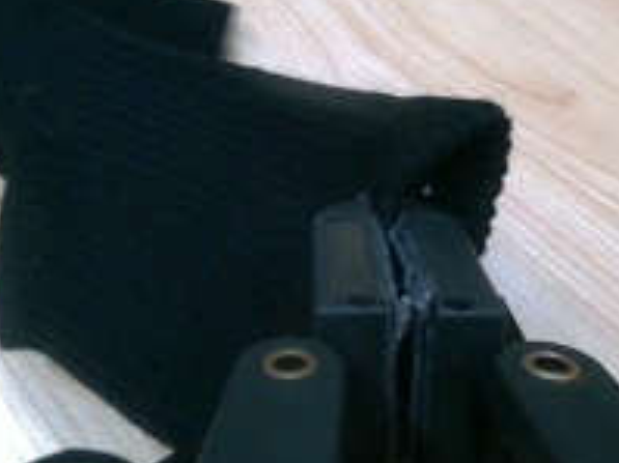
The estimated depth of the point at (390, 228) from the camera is 4.2 in.
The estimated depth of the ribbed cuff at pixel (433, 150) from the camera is 4.7 in.
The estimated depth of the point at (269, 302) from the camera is 5.1 in.
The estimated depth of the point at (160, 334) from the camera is 5.3 in.
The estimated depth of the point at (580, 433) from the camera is 2.4 in.
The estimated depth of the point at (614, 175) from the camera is 7.3 in.
